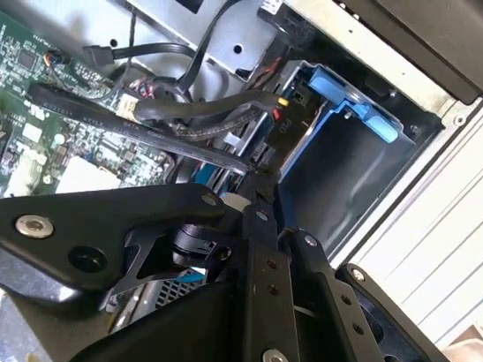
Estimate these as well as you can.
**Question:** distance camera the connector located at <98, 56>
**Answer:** Close to 9.6 in.

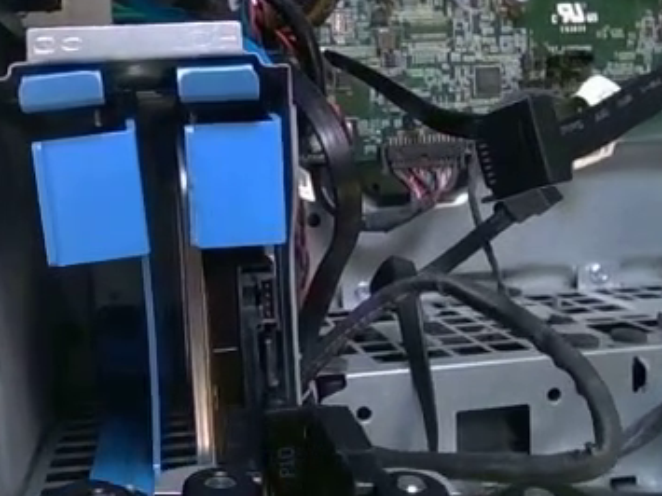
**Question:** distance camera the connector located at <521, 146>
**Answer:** Close to 4.5 in.

